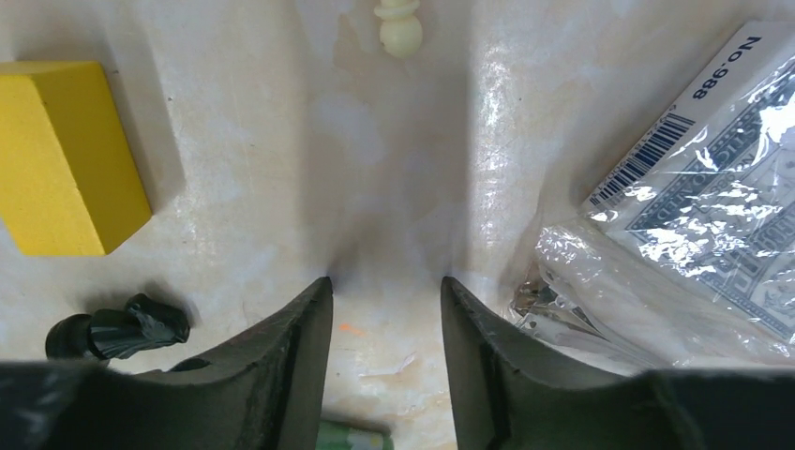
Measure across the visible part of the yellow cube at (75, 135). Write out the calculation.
Real size ≈ 5.3 cm
Edge pixels: (75, 62), (75, 255)
Size in pixels = 255 - 62 = 193 px
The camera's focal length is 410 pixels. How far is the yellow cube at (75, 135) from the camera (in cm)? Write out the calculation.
Distance from the camera = focal length × real size / size in pixels = 410 × 5.3 / 193 = 11.3 cm
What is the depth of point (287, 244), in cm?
14.2
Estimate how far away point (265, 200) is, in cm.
13.4
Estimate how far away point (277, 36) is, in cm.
11.0
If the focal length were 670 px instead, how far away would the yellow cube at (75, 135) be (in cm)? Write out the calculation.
Distance from the camera = focal length × real size / size in pixels = 670 × 5.3 / 193 = 18.4 cm
